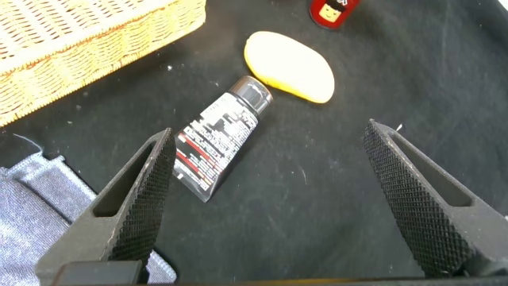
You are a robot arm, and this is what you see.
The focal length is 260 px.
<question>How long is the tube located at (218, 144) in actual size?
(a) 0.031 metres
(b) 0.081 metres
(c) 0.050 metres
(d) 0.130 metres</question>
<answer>(d)</answer>
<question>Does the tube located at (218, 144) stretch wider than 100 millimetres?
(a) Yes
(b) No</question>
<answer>(b)</answer>
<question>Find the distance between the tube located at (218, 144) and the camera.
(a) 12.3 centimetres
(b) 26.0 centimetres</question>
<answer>(b)</answer>
